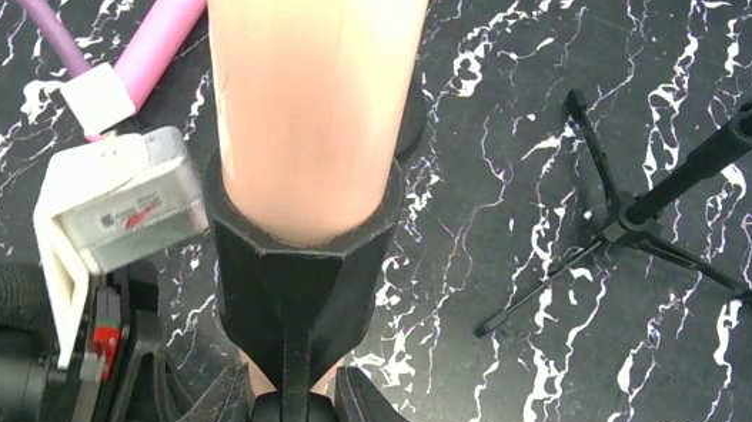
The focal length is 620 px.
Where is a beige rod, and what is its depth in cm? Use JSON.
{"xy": [316, 12], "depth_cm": 8.0}
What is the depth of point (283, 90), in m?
0.089
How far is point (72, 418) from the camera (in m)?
0.201
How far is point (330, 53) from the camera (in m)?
0.084
